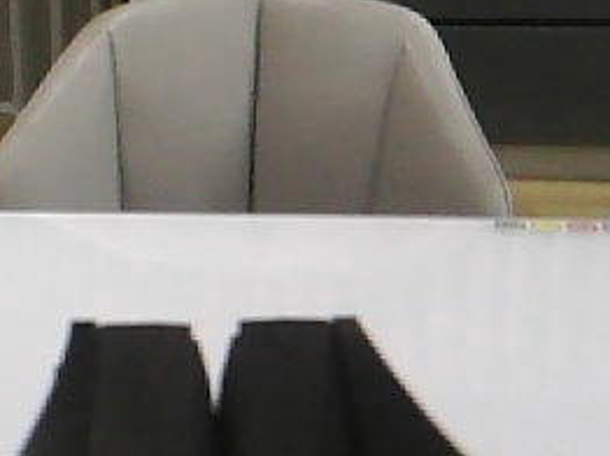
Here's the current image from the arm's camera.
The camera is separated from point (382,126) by 108 centimeters.
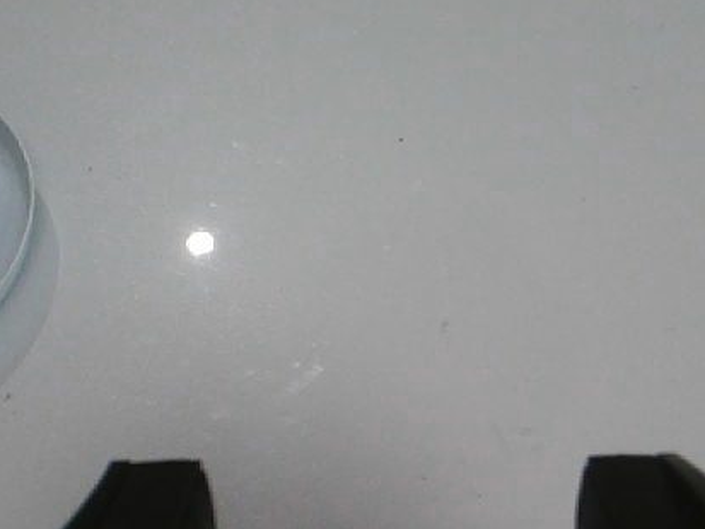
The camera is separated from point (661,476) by 10 centimeters.
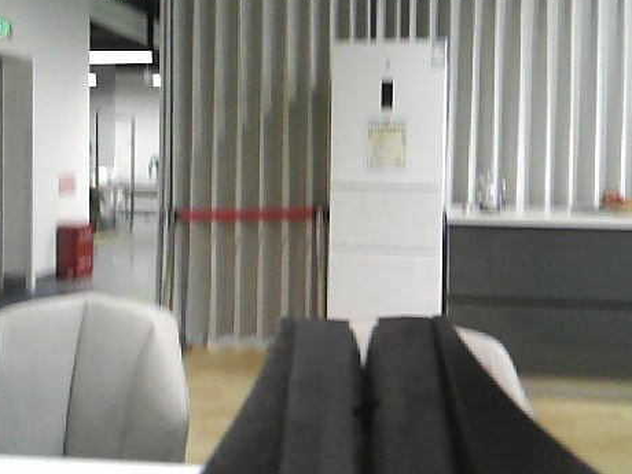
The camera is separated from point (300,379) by 10 centimeters.
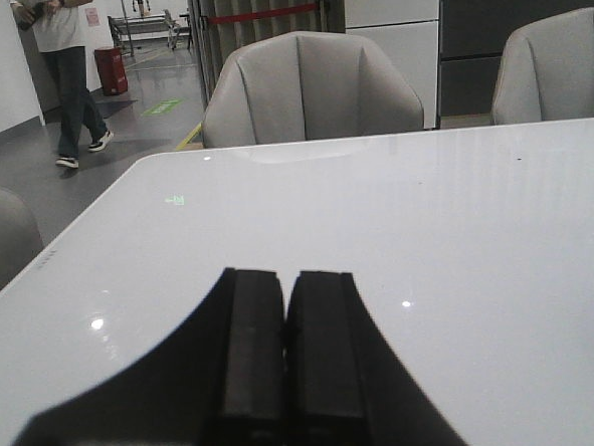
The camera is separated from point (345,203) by 63 centimeters.
